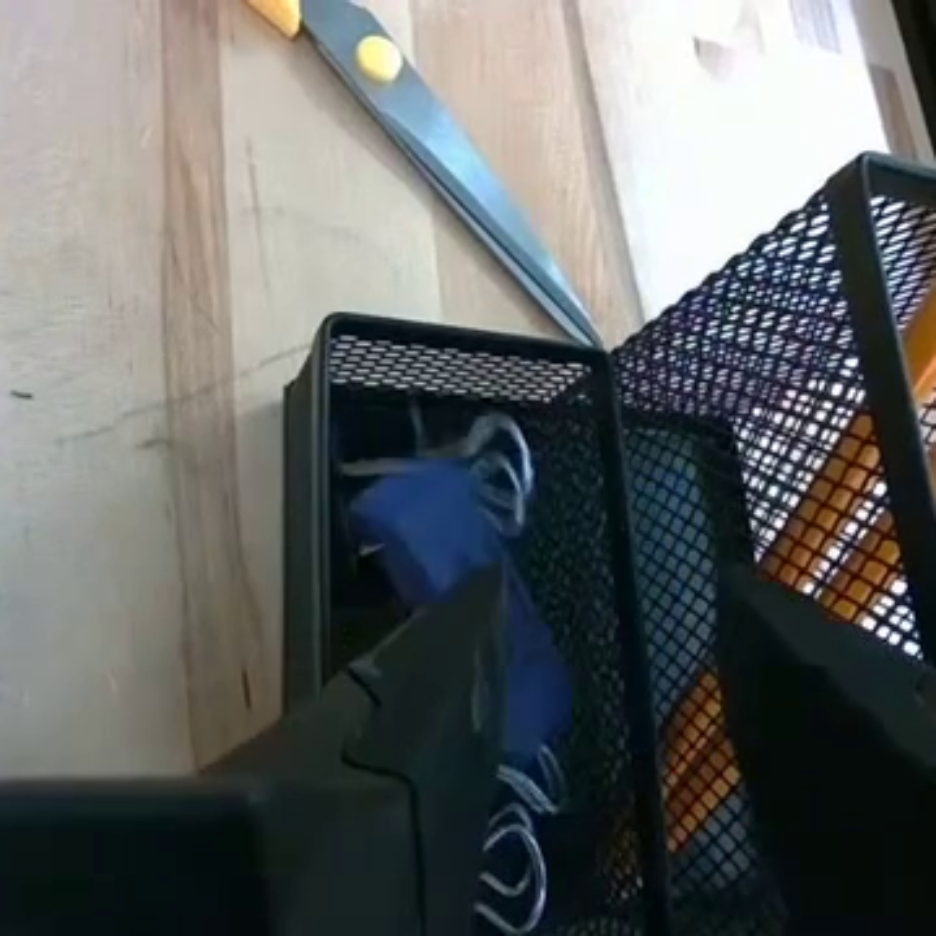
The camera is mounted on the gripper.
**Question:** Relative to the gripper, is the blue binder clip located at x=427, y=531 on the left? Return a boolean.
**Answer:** true

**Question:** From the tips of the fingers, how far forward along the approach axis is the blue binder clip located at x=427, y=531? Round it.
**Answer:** 3 centimetres

